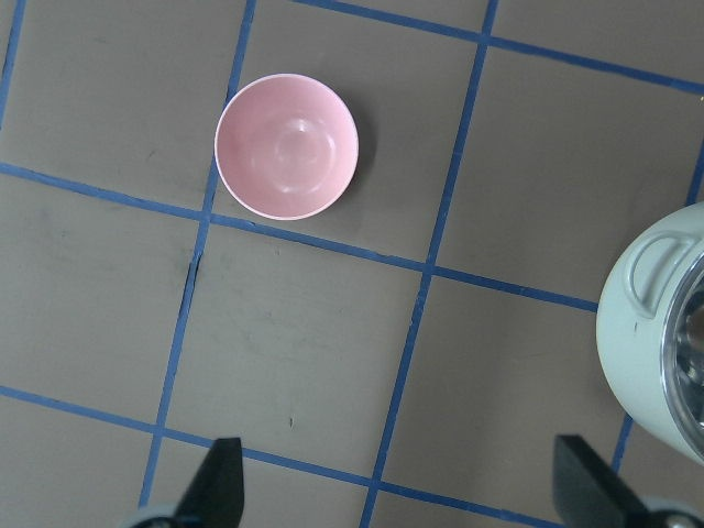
Estimate depth: the point at (277, 327). (in millimetres) -> 541 millimetres
Need depth of the point at (472, 173) from the camera. (in millimetres) -> 522 millimetres
Between the point at (472, 173) and the point at (107, 167), how far is it in millimetres? -> 384 millimetres
Determine whether the point at (337, 415) is positioned at a distance of less than 200 millimetres from the camera. -> no
Q: distance between the point at (277, 327) and the point at (343, 344) in millimetres? -> 73 millimetres
I'd like the distance from the camera to the point at (421, 122). (in millimetres) -> 521 millimetres
